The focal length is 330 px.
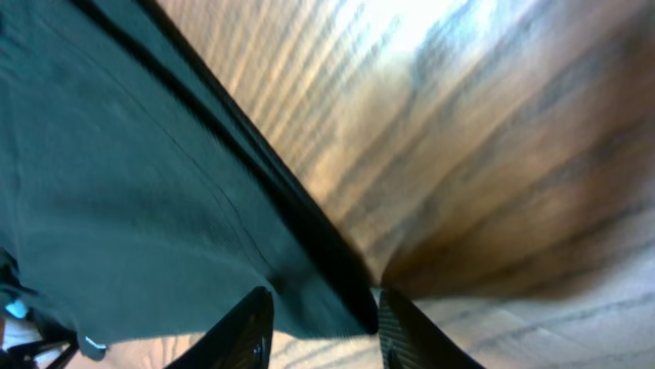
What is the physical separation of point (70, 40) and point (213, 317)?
0.126m

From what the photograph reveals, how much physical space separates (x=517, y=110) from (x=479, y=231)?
2.8 cm

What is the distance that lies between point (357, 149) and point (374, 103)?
12mm

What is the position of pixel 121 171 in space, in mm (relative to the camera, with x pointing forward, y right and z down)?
(132, -81, -5)

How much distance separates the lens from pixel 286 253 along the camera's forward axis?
0.351 feet

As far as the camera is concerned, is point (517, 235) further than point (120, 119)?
No

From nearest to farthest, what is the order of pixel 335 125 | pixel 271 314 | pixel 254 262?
pixel 335 125 → pixel 271 314 → pixel 254 262

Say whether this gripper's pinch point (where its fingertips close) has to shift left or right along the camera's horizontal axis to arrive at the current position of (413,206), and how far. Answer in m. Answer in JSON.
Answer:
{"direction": "right", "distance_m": 0.021}

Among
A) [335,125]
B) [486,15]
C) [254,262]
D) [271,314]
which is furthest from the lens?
[254,262]

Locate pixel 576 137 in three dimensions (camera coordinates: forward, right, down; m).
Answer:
(0.054, 0.041, -0.007)

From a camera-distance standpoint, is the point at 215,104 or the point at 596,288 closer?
the point at 596,288

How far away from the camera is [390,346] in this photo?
0.270 ft

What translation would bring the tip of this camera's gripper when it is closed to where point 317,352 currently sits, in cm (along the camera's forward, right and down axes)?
(4.2, -0.3, 3.5)

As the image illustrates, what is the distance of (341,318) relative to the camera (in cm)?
10.9

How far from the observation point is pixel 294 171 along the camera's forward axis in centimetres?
9.0

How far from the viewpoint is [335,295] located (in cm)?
10.6

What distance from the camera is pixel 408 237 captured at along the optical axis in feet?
0.274

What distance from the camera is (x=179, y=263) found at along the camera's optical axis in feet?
0.484

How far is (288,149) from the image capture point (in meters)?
0.087

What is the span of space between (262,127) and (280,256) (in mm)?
44

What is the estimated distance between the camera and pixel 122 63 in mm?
100

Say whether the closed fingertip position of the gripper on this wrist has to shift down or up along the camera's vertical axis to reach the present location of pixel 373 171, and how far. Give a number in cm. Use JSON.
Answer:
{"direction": "up", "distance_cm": 3.8}

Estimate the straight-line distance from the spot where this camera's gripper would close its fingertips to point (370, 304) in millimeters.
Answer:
18

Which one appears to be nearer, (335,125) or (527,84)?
(527,84)

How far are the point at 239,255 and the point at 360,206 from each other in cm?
5.7

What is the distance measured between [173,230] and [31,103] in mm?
82

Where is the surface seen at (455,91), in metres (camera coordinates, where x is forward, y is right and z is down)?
(0.059, 0.024, -0.016)
